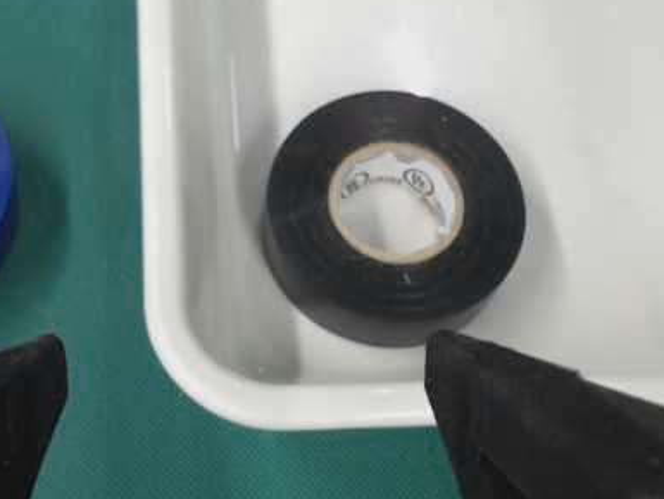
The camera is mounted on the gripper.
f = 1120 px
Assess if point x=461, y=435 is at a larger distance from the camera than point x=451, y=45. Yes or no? No
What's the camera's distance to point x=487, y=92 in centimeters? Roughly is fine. 35 cm
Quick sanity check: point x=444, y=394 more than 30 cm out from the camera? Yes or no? No
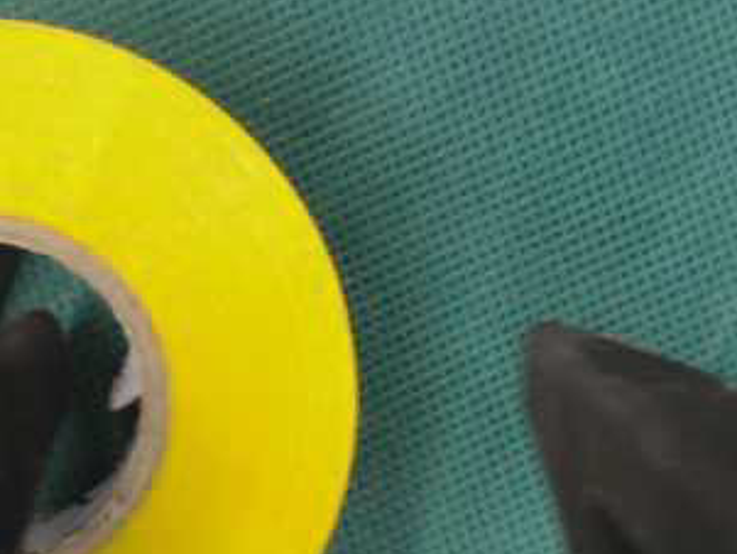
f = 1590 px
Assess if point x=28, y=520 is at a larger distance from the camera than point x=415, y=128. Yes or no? No
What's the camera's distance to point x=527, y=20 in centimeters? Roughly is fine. 18 cm
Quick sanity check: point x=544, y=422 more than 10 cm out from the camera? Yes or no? Yes
